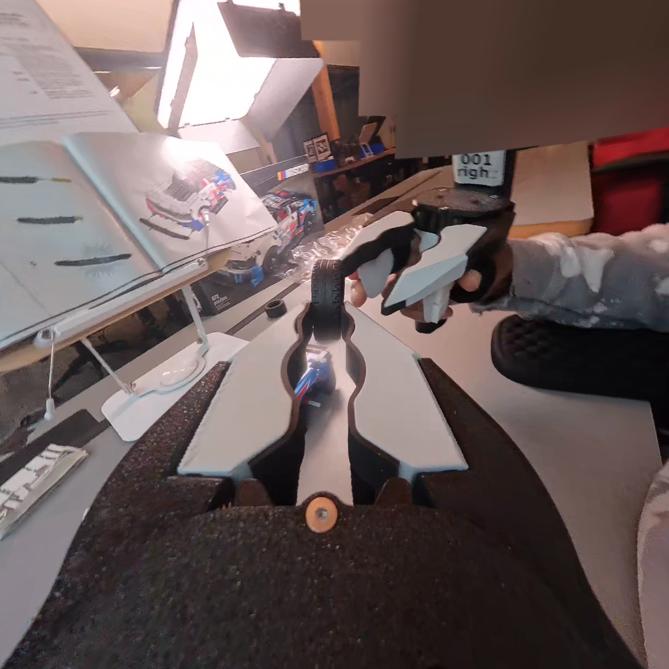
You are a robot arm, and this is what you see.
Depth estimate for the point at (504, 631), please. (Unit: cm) 3.9 cm
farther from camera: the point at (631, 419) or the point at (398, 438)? the point at (631, 419)
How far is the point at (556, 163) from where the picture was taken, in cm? 95.3 cm
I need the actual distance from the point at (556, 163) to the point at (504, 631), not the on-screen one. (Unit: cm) 132.4 cm
